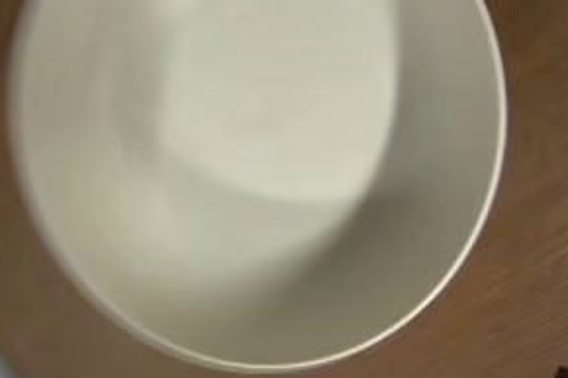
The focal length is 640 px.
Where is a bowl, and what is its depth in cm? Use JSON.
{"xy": [261, 100], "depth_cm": 28.5}
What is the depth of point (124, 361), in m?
0.339
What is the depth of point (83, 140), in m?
0.297
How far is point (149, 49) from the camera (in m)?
0.300
